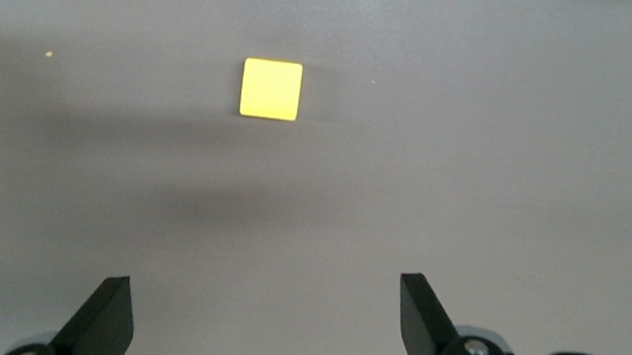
**Question:** In the image, to point at the block located at column 271, row 88, up or down for the end effector?
[A] down [B] up
**Answer:** B

**Question:** What's the distance from my viewpoint to the block located at column 271, row 88?
[A] 14.1 cm [B] 39.6 cm [C] 23.7 cm
**Answer:** B

